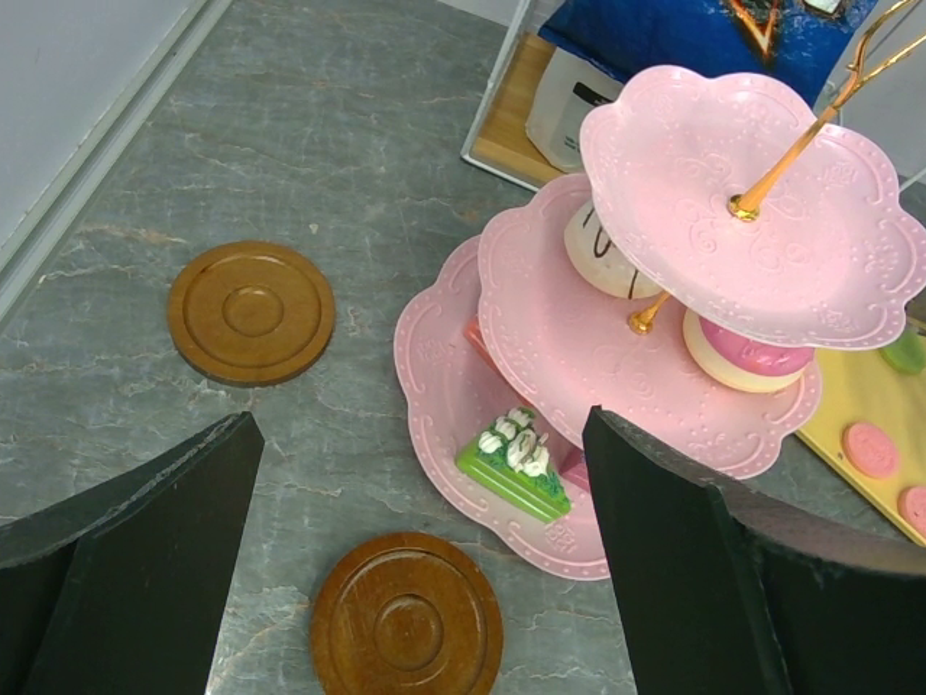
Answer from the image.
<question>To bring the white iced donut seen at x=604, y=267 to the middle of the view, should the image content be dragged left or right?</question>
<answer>left</answer>
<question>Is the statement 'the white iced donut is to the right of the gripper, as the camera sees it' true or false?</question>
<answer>true</answer>
